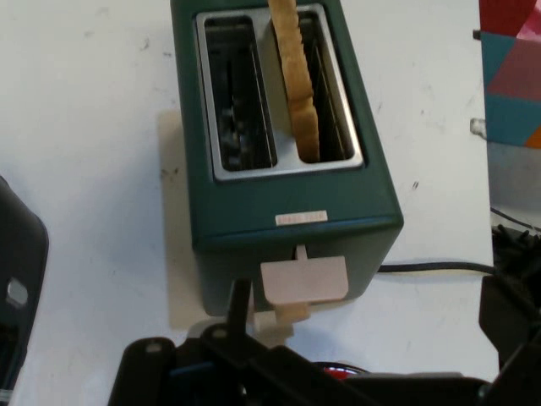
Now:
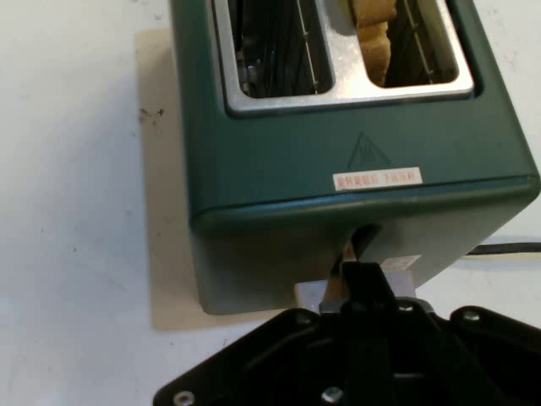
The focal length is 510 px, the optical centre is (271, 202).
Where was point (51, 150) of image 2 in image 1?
[97, 200]
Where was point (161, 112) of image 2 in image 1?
[176, 171]
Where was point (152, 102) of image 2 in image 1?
[170, 164]
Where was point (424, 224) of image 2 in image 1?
[334, 245]
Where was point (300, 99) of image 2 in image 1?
[257, 171]
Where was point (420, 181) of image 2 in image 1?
[326, 219]
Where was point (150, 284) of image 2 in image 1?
[169, 296]
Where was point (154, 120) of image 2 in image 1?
[171, 177]
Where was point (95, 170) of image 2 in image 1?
[128, 214]
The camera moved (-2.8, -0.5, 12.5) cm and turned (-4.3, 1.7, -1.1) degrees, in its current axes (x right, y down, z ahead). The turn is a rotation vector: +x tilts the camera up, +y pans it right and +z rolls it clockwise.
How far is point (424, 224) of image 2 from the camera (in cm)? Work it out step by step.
Match in image 1: (334, 245)
Lens distortion: small
With the camera's turn undone = (334, 245) rotated by (4.3, -1.7, 1.1) degrees = (318, 208)
Parallax in x = 318 - 424 = -106 px
Pixels from centre = 318 - 271 = 47 px
Depth = (focal length × move right - pixels from centre × move ahead) / parallax = (510 × (-2.8) - 47 × 12.5) / (-106) = (-1428 - 587.5) / (-106) = -2015.5 / (-106) = 19.0 cm
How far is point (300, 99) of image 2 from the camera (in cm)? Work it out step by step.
Match in image 1: (257, 171)
Lens distortion: small
With the camera's turn undone = (257, 171) rotated by (4.3, -1.7, 1.1) degrees = (243, 132)
Parallax in x = 243 - 300 = -57 px
Pixels from centre = 243 - 271 = -28 px
Depth = (focal length × move right - pixels from centre × move ahead) / parallax = (510 × (-2.8) - (-28) × 12.5) / (-57) = (-1428 - (-350)) / (-57) = -1078 / (-57) = 18.9 cm
